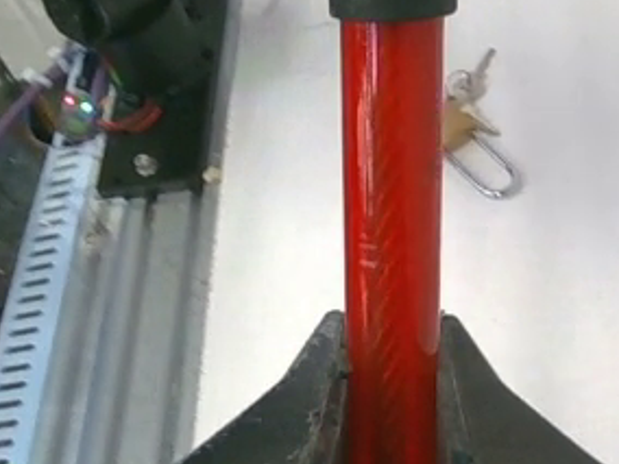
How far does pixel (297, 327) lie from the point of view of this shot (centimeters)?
It's roughly 44.8 centimeters from the lens.
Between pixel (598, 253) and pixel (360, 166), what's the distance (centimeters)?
Just about 34.4 centimeters.
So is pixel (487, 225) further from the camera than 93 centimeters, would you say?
no
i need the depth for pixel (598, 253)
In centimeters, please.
42.1 centimeters from the camera.
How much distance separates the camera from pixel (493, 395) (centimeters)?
Around 10.2 centimeters.
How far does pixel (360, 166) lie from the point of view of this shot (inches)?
4.2 inches or so.
